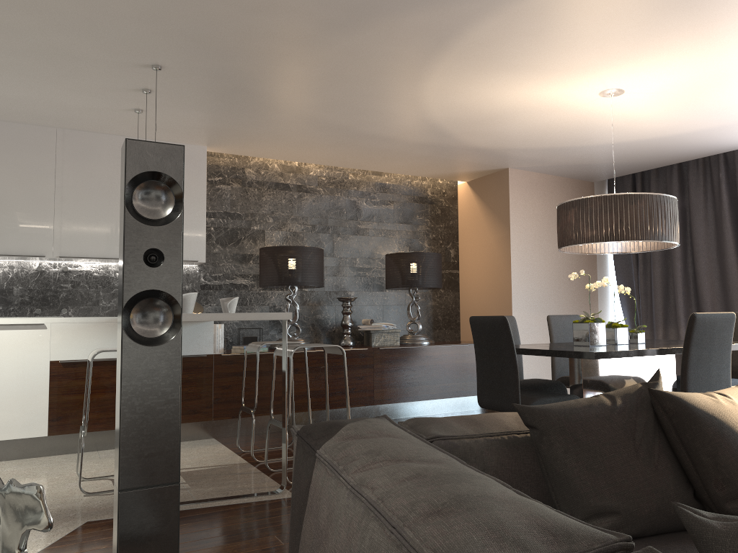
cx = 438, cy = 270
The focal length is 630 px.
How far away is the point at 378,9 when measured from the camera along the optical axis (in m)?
3.16

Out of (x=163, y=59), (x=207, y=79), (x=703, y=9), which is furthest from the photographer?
(x=207, y=79)

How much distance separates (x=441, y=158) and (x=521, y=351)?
2755 millimetres

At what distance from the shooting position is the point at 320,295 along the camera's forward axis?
6.43 meters

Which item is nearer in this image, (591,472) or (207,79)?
(591,472)

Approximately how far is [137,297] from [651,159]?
600cm

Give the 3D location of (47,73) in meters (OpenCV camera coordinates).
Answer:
(-2.42, -1.22, 3.92)

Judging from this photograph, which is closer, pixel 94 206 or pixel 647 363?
pixel 647 363

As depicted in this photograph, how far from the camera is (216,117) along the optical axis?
4802 millimetres

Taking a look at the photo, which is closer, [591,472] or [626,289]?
[591,472]

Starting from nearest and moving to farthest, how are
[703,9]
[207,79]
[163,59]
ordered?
[703,9], [163,59], [207,79]

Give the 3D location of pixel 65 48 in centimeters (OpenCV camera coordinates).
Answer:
(-210, -125, 356)

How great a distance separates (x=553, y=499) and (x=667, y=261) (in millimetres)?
5774

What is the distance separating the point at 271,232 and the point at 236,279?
57cm

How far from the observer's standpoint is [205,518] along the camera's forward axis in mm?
3082

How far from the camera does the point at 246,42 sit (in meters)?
3.52

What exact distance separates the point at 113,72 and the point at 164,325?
3474mm

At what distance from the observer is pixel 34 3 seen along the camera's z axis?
10.0ft

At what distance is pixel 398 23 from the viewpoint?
3.32 m

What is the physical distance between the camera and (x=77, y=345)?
468 centimetres

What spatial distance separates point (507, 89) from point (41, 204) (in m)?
3.68

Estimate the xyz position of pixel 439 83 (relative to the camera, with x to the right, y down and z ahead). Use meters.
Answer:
(0.00, -1.23, 4.18)

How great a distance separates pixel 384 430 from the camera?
1474 millimetres
